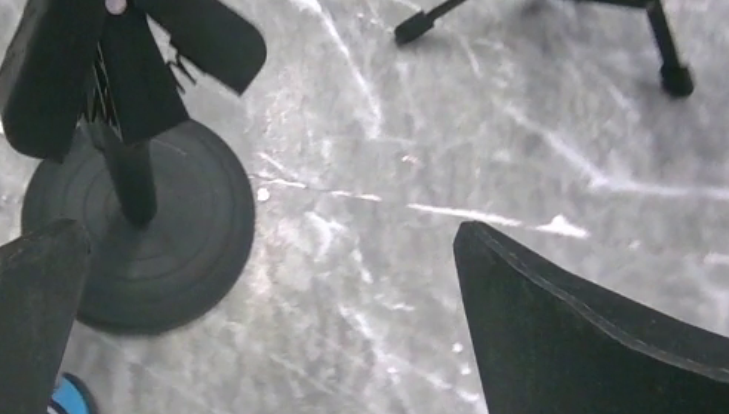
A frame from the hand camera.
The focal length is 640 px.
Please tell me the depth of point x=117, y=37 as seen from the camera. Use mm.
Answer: 133 millimeters
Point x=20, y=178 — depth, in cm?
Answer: 29.6 centimeters
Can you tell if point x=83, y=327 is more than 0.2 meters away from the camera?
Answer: yes
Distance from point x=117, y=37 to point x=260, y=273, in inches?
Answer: 7.6 inches
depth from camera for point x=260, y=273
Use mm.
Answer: 313 millimeters
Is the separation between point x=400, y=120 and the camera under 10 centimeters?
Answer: no
